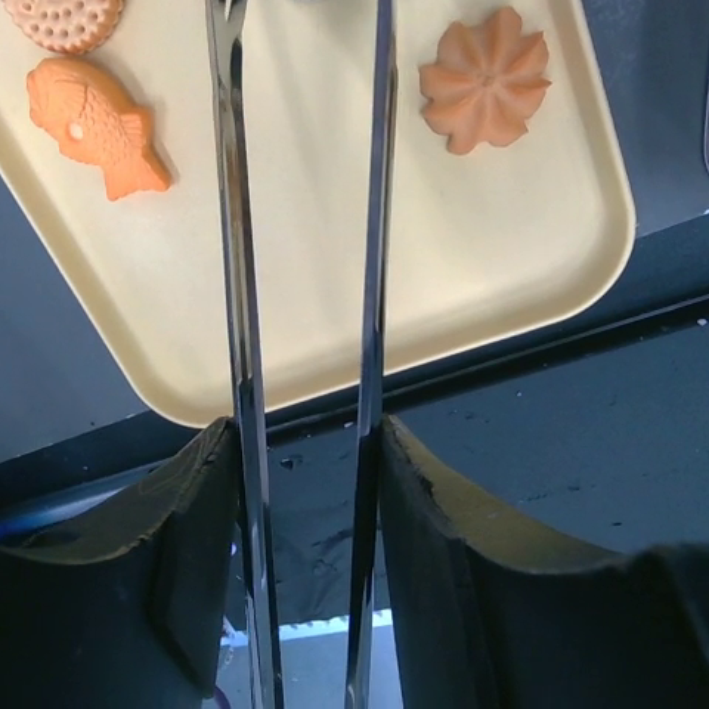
**If the camera had to face away from the orange fish-shaped cookie, which way would it rotate, right or left? Answer in JSON.**
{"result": "right"}

**Which way should I slide the crop box to centre the orange fish-shaped cookie, left or right? Answer in JSON.**
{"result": "left"}

